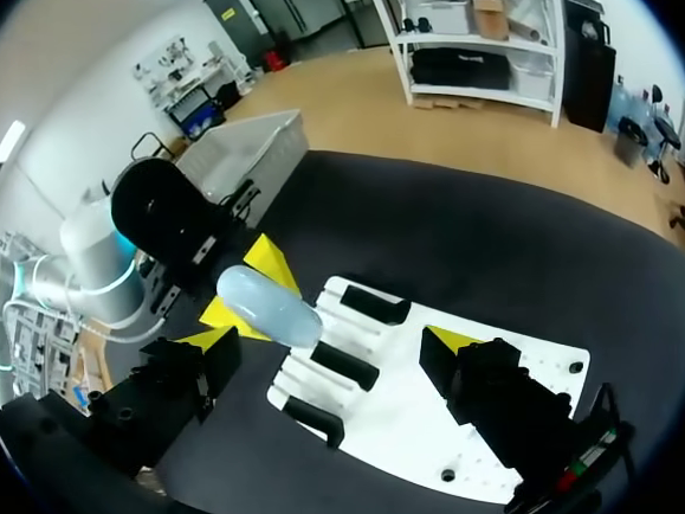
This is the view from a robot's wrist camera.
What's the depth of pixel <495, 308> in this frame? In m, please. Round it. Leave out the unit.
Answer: 0.20
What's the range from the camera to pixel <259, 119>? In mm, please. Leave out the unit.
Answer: 416
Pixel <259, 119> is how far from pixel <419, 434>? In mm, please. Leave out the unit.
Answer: 538
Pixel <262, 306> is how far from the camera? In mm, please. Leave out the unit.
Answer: 109
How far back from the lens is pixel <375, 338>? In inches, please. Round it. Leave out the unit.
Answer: 9
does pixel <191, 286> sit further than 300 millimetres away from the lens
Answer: No
